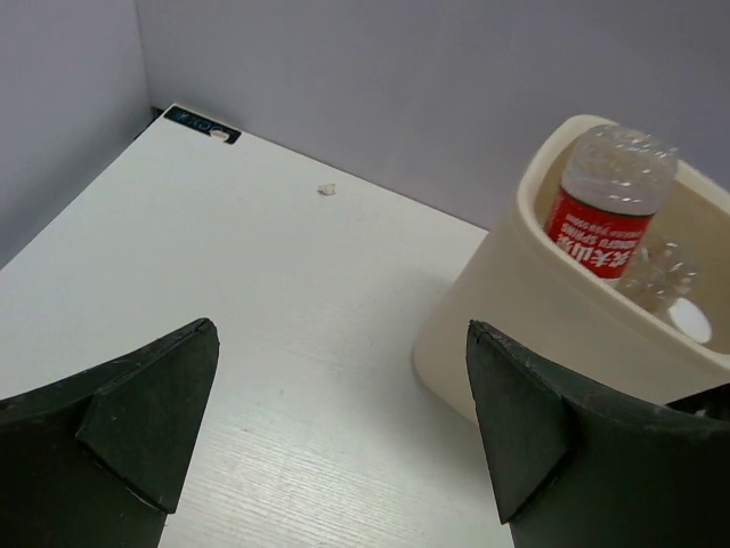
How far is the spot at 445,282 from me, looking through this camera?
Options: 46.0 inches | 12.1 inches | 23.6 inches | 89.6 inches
23.6 inches

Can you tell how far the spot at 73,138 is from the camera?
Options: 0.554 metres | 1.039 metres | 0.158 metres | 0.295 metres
0.554 metres

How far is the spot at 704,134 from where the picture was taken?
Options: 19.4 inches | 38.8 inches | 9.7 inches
19.4 inches

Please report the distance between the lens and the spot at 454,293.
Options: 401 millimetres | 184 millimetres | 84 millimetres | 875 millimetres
401 millimetres

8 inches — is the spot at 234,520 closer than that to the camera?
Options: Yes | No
No

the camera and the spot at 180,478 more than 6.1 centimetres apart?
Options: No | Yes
Yes

